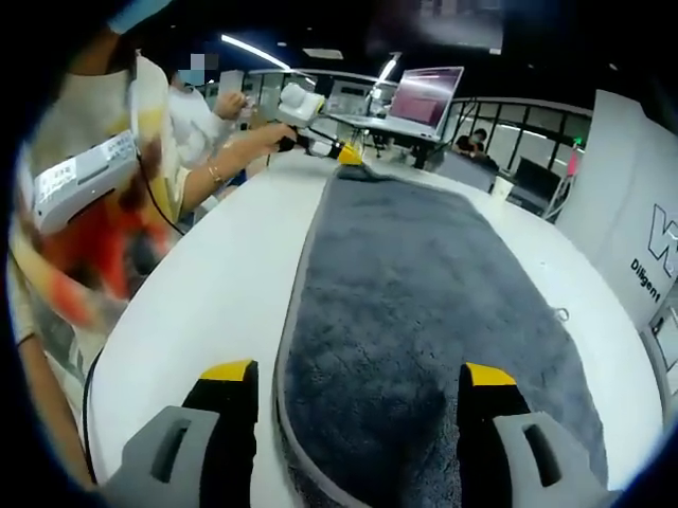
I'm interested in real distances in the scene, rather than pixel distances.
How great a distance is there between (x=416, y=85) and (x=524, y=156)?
150.84 inches

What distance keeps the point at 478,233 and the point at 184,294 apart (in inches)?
16.78

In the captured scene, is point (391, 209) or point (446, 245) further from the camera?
point (391, 209)

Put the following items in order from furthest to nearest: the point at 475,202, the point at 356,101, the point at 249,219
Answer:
the point at 356,101
the point at 475,202
the point at 249,219

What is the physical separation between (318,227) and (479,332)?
0.669 feet

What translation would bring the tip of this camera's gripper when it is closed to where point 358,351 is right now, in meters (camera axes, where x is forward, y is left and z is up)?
(0.015, 0.006, -0.003)

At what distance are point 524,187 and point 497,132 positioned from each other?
8.495 feet

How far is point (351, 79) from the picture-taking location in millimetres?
3925

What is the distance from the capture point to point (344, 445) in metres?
0.09

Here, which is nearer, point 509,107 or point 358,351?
point 358,351

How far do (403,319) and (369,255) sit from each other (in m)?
0.08

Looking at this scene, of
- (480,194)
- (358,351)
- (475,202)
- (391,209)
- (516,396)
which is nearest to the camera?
(516,396)

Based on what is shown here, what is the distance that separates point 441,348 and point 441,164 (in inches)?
123.20

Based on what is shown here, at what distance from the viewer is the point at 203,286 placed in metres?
0.16

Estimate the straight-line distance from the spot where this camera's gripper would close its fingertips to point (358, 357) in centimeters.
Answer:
1.4

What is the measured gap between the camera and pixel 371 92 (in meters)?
4.10

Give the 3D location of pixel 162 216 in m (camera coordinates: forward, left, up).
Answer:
(0.256, 0.298, 0.076)

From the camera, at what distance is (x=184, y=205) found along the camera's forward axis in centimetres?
32.0

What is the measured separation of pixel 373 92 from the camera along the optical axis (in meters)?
4.09

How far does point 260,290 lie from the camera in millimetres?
175

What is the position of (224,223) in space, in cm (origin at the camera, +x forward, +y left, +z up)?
(24.1, 15.6, 5.0)

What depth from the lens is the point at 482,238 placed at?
1.112 feet

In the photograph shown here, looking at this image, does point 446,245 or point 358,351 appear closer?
point 358,351

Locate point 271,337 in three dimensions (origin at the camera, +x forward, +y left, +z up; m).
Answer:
(0.144, 0.055, -0.050)

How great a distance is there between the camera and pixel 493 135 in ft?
11.53

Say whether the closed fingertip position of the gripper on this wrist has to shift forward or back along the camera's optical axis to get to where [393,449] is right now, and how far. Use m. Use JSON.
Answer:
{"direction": "back", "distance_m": 0.036}

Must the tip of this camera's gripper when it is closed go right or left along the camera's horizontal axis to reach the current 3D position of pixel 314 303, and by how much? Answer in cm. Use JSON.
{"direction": "left", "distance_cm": 3.9}
